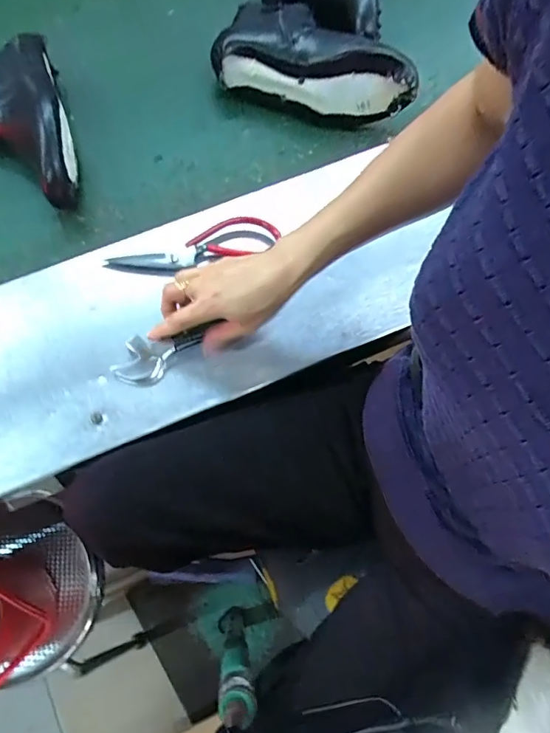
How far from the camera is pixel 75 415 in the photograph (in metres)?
0.456

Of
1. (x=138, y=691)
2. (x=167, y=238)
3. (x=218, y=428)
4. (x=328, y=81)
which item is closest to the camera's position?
(x=218, y=428)

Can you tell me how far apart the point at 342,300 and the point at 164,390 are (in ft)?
0.733

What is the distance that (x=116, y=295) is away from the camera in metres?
0.514

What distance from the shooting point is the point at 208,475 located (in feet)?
1.537

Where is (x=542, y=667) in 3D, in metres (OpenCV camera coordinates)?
(0.170, 0.195, 0.288)

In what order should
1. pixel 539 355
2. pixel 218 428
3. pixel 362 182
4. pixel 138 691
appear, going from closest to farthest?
pixel 539 355 < pixel 362 182 < pixel 218 428 < pixel 138 691

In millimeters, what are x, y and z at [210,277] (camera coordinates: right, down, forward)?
(-65, -80, 440)

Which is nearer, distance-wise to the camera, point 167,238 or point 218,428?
point 218,428

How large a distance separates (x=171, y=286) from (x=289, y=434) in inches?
7.77

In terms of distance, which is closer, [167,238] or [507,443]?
[507,443]

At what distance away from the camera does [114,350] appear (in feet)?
1.599

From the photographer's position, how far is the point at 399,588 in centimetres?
46.3

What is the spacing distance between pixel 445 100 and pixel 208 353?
297mm

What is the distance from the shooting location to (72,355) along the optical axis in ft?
1.595

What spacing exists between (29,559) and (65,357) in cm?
37.6

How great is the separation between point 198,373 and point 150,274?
0.429 ft

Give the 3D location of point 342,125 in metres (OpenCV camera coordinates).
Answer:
(0.083, -0.315, 0.669)

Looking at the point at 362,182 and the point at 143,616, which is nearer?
the point at 362,182

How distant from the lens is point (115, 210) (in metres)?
0.588

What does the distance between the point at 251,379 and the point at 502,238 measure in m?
0.313

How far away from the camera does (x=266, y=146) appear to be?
65.7 cm

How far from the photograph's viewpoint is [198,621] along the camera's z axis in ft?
3.461
